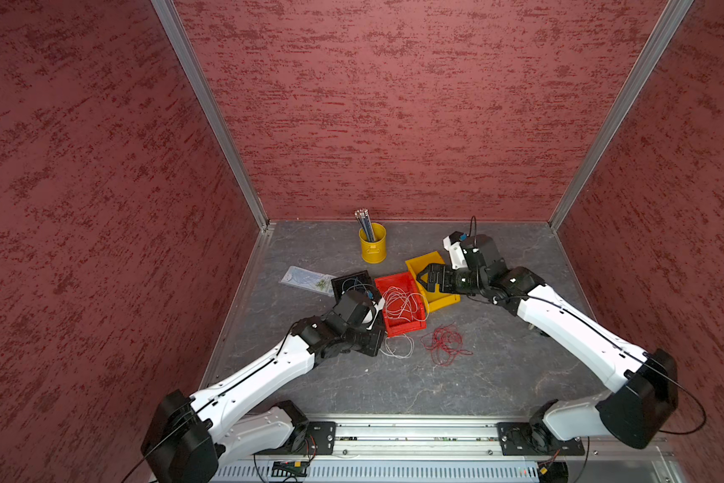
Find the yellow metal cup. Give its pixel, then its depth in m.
(371, 253), 1.061 m
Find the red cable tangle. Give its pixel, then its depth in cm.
(443, 344), 92.0 cm
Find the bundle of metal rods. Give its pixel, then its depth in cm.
(362, 214), 100.8 cm
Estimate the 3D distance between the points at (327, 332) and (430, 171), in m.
0.713
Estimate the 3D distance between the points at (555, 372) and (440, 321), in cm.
35.1
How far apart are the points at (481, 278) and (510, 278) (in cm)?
5.6
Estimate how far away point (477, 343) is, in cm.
91.9
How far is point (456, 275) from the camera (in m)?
0.689
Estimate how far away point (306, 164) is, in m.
1.058
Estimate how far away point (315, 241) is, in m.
1.168
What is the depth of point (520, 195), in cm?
117.5
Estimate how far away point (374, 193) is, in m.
1.160
